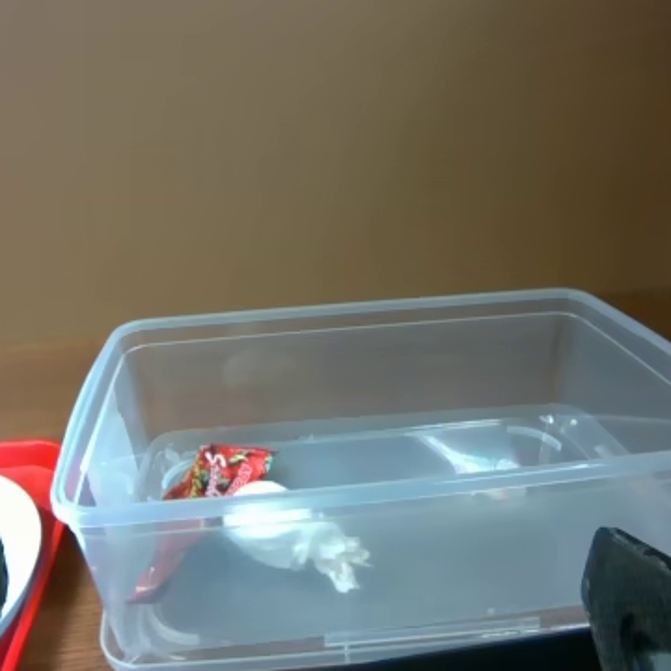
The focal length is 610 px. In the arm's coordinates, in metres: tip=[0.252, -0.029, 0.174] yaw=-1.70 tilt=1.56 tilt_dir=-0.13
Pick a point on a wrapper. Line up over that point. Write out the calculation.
Wrapper: pixel (228, 468)
Going straight down, the gripper lands: below the image
Error right in the image ≈ -0.051 m
Error up in the image ≈ 0.243 m
Image right, in the arm's axes = (cos(yaw), sin(yaw)) = (cos(-1.70), sin(-1.70)) = (-0.129, -0.992)
Image up, in the arm's axes = (-sin(yaw), cos(yaw)) = (0.992, -0.129)
Move = error right · image right + error up · image up = -0.051 · (-0.129, -0.992) + 0.243 · (0.992, -0.129) = (0.248, 0.019) m
Target = tip + move = (0.252, -0.029) + (0.248, 0.019) = (0.500, -0.010) m
Length of the move = √(0.248² + 0.019²) = 0.249 m
Lined up already (within 0.02 m)? 0.249 ≥ 0.02, so no
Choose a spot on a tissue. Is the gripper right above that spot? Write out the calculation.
Tissue: pixel (301, 543)
Going straight down, the gripper lands: below the image
Error right in the image ≈ -0.002 m
Error up in the image ≈ 0.115 m
Image right, in the arm's axes = (cos(yaw), sin(yaw)) = (cos(-1.70), sin(-1.70)) = (-0.129, -0.992)
Image up, in the arm's axes = (-sin(yaw), cos(yaw)) = (0.992, -0.129)
Move = error right · image right + error up · image up = -0.002 · (-0.129, -0.992) + 0.115 · (0.992, -0.129) = (0.114, -0.013) m
Target = tip + move = (0.252, -0.029) + (0.114, -0.013) = (0.366, -0.042) m
Length of the move = √(0.114² + (-0.013)²) = 0.115 m
Lined up (within 0.02 m)? 0.115 ≥ 0.02, so no
